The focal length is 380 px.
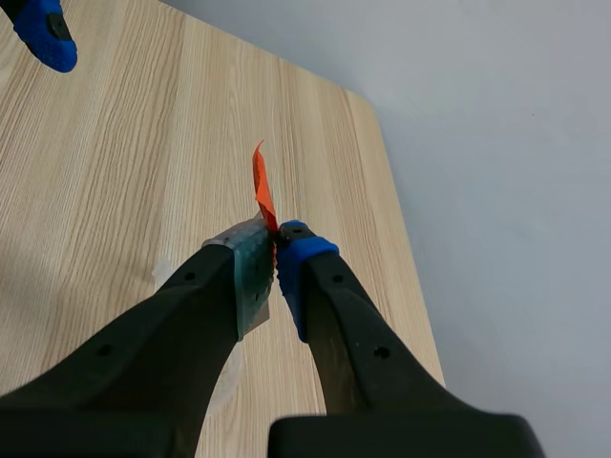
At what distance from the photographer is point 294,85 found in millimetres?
658

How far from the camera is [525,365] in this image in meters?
0.99

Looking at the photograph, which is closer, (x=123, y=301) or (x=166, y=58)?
(x=123, y=301)

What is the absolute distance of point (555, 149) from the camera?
2.196ft

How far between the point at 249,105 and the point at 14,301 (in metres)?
0.39

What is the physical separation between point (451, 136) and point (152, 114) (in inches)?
21.71

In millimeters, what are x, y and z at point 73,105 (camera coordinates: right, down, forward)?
(-266, -136, 412)

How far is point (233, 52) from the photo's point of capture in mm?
607

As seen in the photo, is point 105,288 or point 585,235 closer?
point 105,288

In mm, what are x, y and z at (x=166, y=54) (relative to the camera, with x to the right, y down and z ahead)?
(-204, -243, 523)

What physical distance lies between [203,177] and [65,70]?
0.930 feet

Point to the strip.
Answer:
(263,189)

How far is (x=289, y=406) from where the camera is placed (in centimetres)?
38.3

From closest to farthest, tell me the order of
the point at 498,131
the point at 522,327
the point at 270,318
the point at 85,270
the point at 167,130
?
the point at 85,270 → the point at 270,318 → the point at 167,130 → the point at 498,131 → the point at 522,327

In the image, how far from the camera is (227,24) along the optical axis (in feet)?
2.61

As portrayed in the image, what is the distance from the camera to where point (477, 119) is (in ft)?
2.29

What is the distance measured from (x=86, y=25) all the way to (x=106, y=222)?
285 mm

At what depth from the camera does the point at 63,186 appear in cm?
36.6
